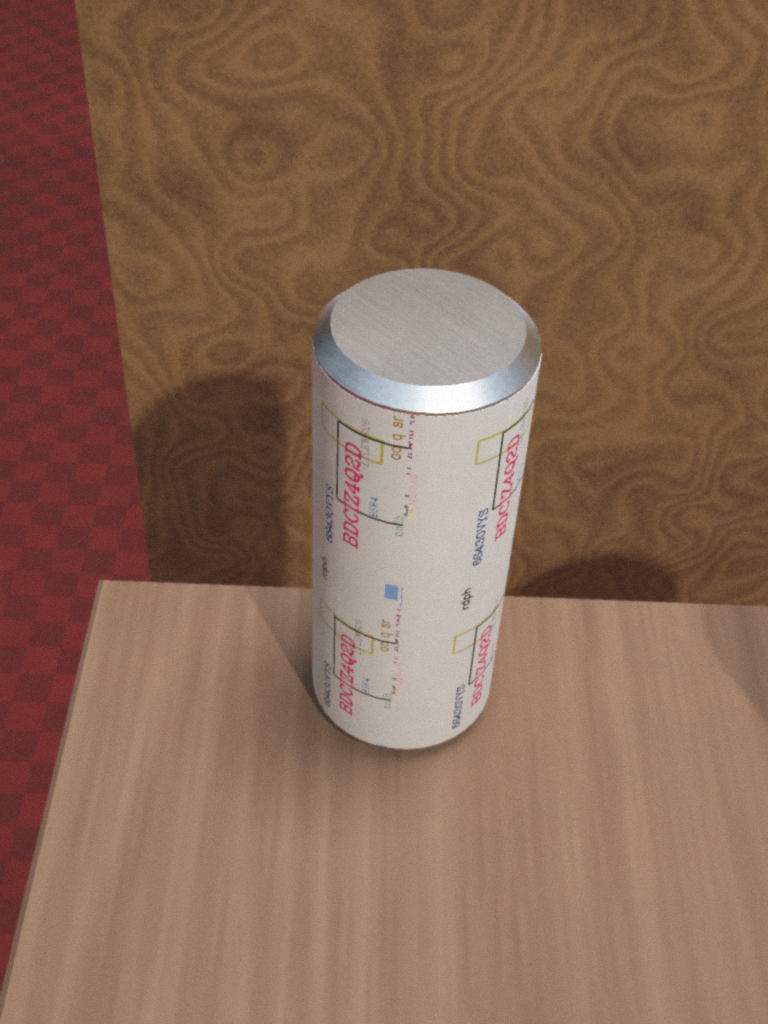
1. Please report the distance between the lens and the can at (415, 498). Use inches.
11.7 inches
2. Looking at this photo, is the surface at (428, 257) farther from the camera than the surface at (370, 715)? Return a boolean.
True
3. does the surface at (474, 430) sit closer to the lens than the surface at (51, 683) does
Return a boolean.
True
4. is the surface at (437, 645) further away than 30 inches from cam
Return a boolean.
False
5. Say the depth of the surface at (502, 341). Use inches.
11.5 inches
